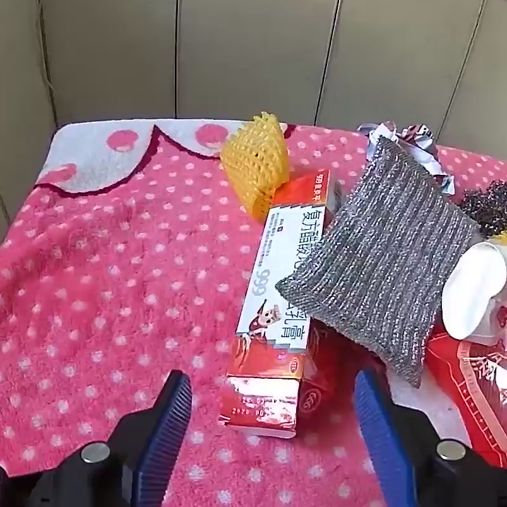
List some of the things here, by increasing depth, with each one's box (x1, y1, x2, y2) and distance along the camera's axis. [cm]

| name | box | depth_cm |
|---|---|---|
| white and red box | [220, 170, 341, 438] | 17.4 |
| yellow mesh sponge | [220, 112, 290, 221] | 25.9 |

